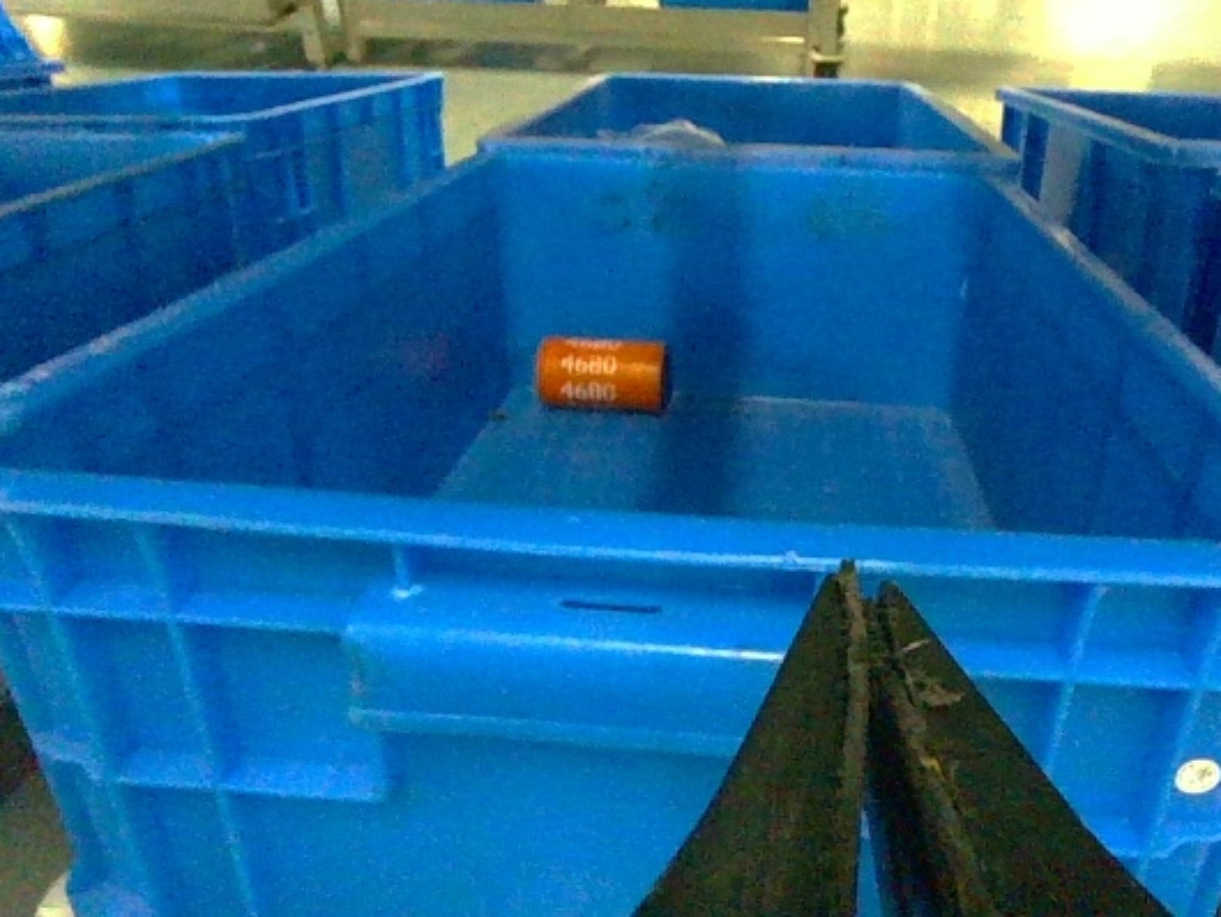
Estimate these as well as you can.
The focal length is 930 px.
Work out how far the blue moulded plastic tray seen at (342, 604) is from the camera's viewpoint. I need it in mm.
191
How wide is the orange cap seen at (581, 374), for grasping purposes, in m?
0.043
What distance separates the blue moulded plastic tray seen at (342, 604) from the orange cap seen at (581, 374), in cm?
37.7
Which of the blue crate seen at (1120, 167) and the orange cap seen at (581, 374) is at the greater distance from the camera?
blue crate
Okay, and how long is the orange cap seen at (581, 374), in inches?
3.1
